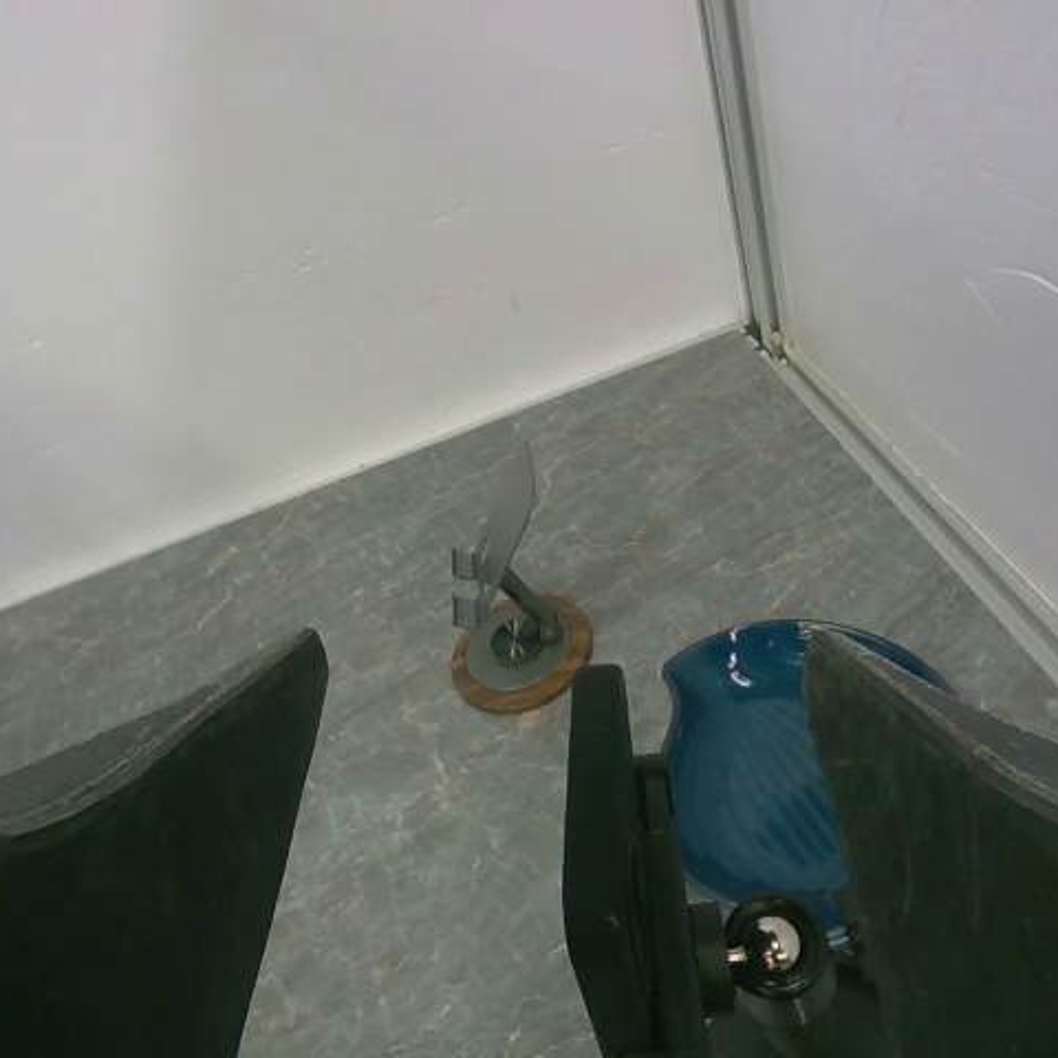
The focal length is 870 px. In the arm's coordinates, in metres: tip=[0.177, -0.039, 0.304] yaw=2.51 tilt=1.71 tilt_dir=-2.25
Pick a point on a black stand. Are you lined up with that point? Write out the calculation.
Black stand: pixel (609, 862)
Where the gripper would land if it went straight down: (640, 823)
Gap right in the picture ~ -0.006 m
Gap up in the picture ~ -0.011 m
Picture right, in the arm's axes = (cos(yaw), sin(yaw)) = (cos(2.51), sin(2.51)) = (-0.807, 0.590)
Picture up, in the arm's axes = (-sin(yaw), cos(yaw)) = (-0.590, -0.807)
Move = gap right * picture right + gap up * picture up = -0.006 * (-0.807, 0.590) + (-0.011) * (-0.590, -0.807) = (0.011, 0.005) m
New position = tip + move = (0.177, -0.039) + (0.011, 0.005) = (0.188, -0.034) m
Distance to move = sqrt(0.011**2 + 0.005**2) = 0.012 m
Lined up (within 0.02 m)? 0.012 < 0.02, so yes
